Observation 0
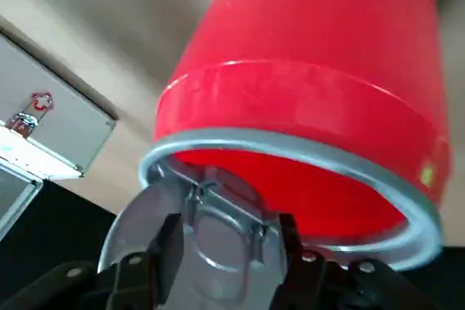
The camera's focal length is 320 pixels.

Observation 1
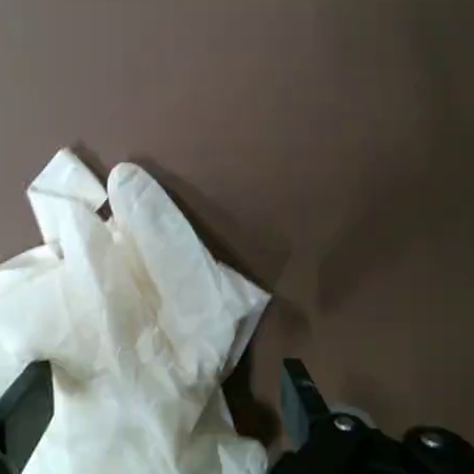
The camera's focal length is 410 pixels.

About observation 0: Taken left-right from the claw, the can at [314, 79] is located 0.035 metres to the right.
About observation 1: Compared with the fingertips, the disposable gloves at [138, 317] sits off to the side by 0.012 metres to the left.
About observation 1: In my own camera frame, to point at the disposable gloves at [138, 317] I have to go up.
